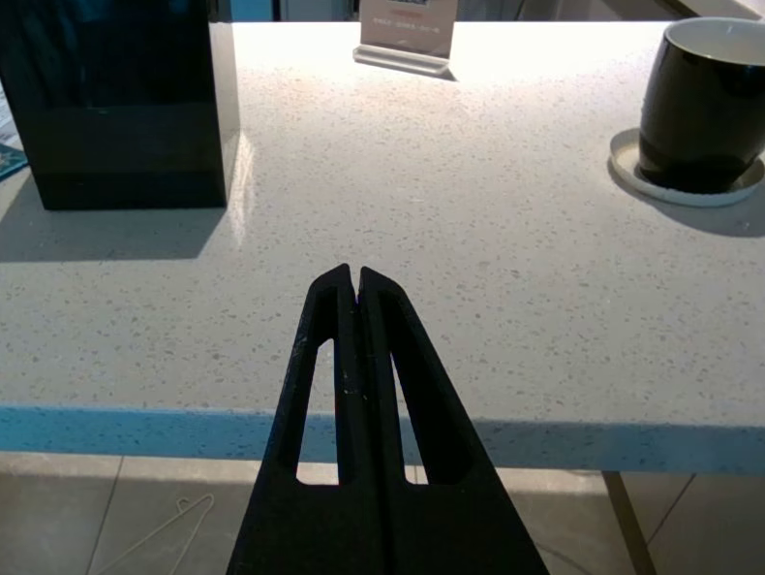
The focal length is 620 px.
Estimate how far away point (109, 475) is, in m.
1.342
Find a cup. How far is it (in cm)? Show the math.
Pixel: (737, 65)
Opposite edges: (719, 191), (753, 21)
Size in the image = √((753 − 719)² + (191 − 21)²) = 173 px
Real size ≈ 11.8 cm
Distance from the camera = focal length × real size / size in the image = 620 × 11.8 / 173 = 42.3 cm
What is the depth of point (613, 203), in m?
0.449
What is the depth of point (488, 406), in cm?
32.1
